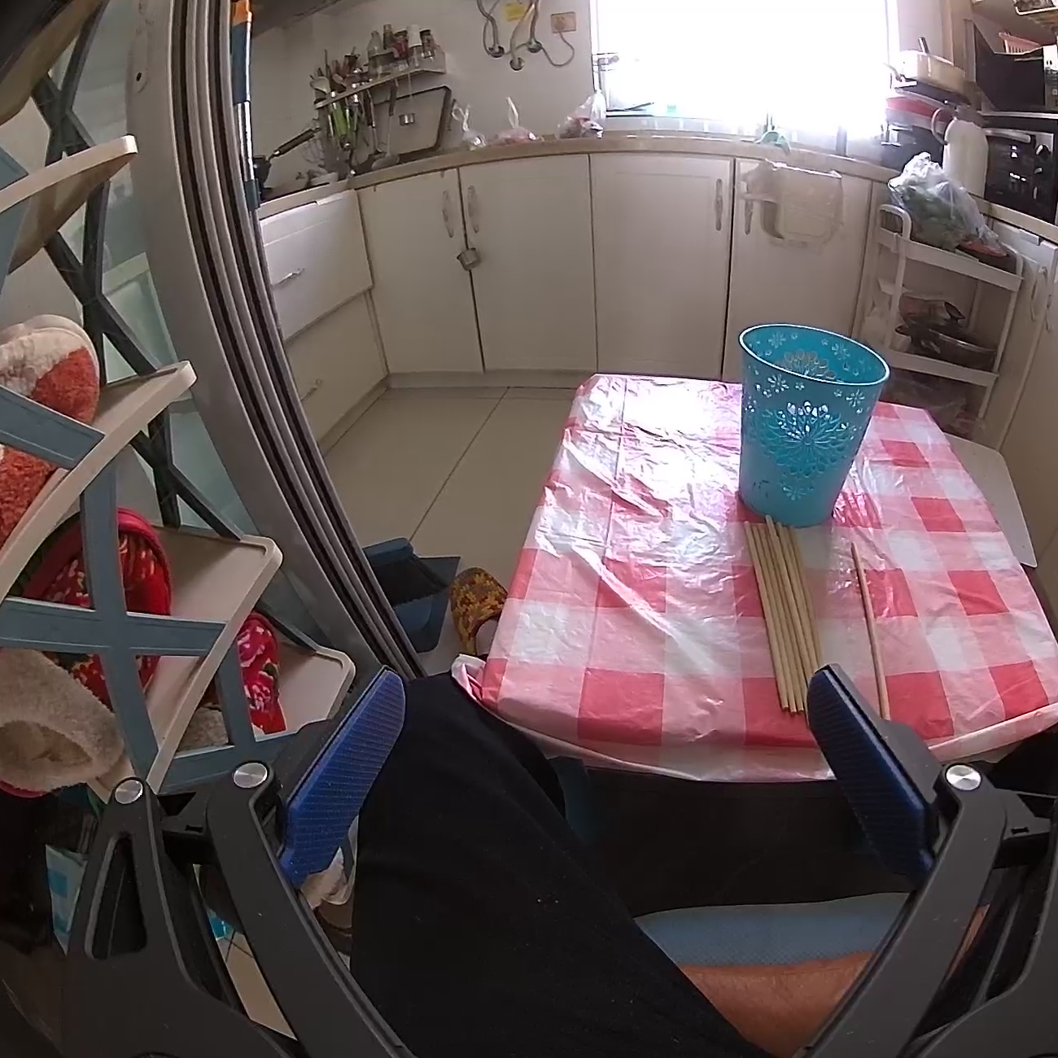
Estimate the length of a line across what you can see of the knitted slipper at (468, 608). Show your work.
Actual size: about 11.1 cm
Edge pixels: (456, 628), (492, 575)
Size in the image = sqrt((492 - 456)^2 + (628 - 575)^2) = 64 px
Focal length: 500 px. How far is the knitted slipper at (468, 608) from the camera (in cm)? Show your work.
Depth = focal length * actual size / size in the image = 500 * 11.1 / 64 = 86.7 cm
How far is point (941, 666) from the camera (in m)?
0.317
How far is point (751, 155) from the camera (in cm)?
95.6
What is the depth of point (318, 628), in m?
0.539
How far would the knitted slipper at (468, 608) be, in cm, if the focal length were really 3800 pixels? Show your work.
Depth = focal length * actual size / size in the image = 3800 * 11.1 / 64 = 659.1 cm
